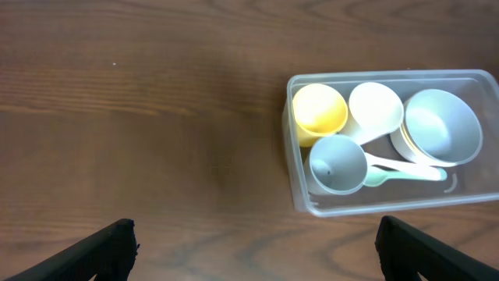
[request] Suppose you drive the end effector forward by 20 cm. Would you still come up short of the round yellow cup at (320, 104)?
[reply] yes
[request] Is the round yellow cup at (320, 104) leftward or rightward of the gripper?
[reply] Confirmed: right.
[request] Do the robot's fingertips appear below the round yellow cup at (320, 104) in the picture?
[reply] Yes.
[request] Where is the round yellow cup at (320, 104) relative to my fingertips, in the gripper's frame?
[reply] You'd move 10.0 cm right, 4.3 cm down and 28.9 cm forward.
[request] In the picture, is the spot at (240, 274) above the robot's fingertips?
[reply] No.
